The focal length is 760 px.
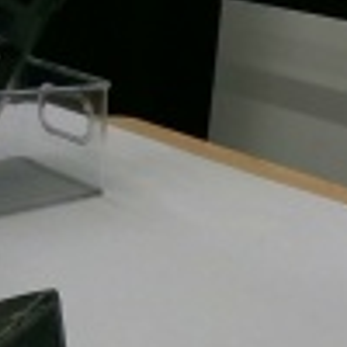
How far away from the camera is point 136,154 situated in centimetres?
63.1

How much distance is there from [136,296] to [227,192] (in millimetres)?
185

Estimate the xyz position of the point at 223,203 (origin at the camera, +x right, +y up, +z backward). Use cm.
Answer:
(3.6, -2.0, -53.0)

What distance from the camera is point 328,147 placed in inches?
69.63

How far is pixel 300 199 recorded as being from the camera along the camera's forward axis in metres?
0.543

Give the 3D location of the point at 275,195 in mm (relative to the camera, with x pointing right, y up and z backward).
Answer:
(74, -16, -546)

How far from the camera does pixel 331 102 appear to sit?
1.745 m

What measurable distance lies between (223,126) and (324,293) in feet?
5.322

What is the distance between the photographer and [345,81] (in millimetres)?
1710

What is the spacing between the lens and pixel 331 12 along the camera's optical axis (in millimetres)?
1359

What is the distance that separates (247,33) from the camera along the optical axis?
6.243ft

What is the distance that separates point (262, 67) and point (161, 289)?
1.544m

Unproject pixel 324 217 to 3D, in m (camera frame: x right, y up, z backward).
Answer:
(0.102, -0.029, -0.508)

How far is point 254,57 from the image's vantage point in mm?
1899

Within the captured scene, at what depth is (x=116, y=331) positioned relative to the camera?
1.141ft
